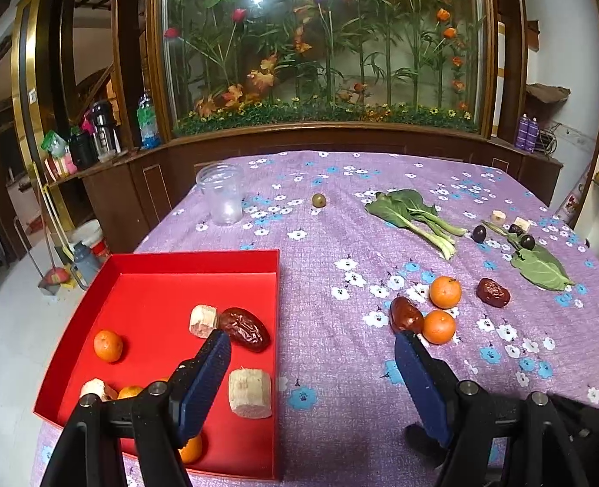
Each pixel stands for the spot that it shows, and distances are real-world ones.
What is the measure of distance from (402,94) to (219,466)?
1.57 metres

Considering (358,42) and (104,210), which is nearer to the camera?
(358,42)

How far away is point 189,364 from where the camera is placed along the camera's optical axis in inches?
3.31

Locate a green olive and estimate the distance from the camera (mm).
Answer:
[318,200], 453 mm

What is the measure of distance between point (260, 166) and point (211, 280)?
0.41 metres

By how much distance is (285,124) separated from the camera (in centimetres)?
126.5

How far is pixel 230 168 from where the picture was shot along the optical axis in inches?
16.53

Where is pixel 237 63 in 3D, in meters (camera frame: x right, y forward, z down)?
(-0.329, 1.123, -0.931)

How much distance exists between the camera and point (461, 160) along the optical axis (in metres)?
1.28

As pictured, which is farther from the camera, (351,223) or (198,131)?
(198,131)

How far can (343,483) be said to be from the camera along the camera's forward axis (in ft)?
0.42

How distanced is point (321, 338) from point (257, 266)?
118 mm

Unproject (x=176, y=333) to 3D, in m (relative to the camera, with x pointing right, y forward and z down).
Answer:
(-0.128, 0.243, 0.091)

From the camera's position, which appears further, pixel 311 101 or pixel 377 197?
pixel 311 101

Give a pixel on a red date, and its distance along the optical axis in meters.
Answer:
(245, 329), 0.223 meters

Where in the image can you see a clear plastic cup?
(221,193)

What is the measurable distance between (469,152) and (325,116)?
84.3 cm

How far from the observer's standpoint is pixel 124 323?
249 mm

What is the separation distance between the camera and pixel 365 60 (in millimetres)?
1117

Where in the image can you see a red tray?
(202, 259)

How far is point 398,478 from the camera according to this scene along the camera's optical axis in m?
0.12
